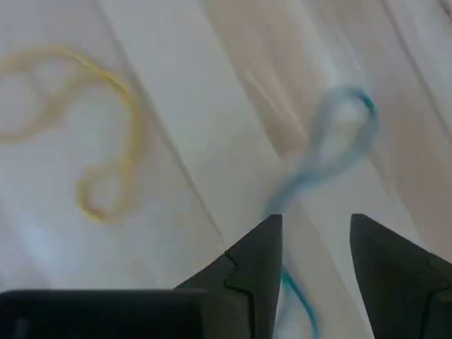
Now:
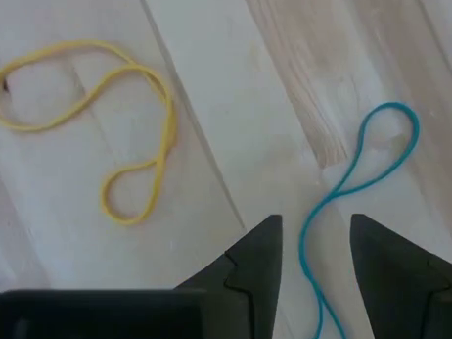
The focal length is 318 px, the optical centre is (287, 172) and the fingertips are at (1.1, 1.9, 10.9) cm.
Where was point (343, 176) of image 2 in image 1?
[302, 161]
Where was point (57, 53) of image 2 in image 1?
[20, 63]
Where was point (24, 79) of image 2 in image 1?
out of view
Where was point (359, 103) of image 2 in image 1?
[314, 88]
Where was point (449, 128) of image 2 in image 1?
[406, 109]
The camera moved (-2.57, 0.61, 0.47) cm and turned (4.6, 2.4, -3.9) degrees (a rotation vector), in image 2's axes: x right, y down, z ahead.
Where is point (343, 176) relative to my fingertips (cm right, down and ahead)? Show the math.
In image 1: (302, 161)
Lens distortion: small
Corrected for the turn = (302, 161) rotated by (-4.6, -2.4, 3.9) degrees = (289, 187)
Shift in x = 289 - 343 = -54 px
Pixels from centre = 289 - 287 = 2 px
Depth = (focal length * move right - pixels from centre * move ahead) / shift = (318 * (-2.57) - 2 * 0.47) / (-54) = (-817.26 - 0.94) / (-54) = -818.2 / (-54) = 15.2 cm
Right of the camera = (x - centre x) * depth / focal length = (343 - 287) * 15.2 / 318 = 2.7 cm
Down from the camera = (y - centre y) * depth / focal length = (176 - 172) * 15.2 / 318 = 0.2 cm
From the fingertips = (right, down, depth) - fingertips = (2.7, 0.2, 15.2) - (1.1, 1.9, 10.9) = (1.6, -1.7, 4.3) cm
Is that point where the fingertips would close? no
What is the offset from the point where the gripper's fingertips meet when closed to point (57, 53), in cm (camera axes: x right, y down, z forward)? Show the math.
In image 1: (20, 63)
Lens distortion: small
Corrected for the turn = (20, 63) rotated by (-4.6, -2.4, 3.9) degrees = (11, 69)
Shift in x = 11 - 57 = -46 px
Pixels from centre = 11 - 287 = -276 px
Depth = (focal length * move right - pixels from centre * move ahead) / shift = (318 * (-2.57) - (-276) * 0.47) / (-46) = (-817.26 - (-129.72)) / (-46) = -687.54 / (-46) = 14.9 cm
Right of the camera: about -11.0 cm
Down from the camera: about -5.6 cm
From the fingertips = (right, down, depth) - fingertips = (-11.0, -5.6, 14.9) - (1.1, 1.9, 10.9) = (-12.1, -7.5, 4.0) cm
Is that point where the fingertips would close? no
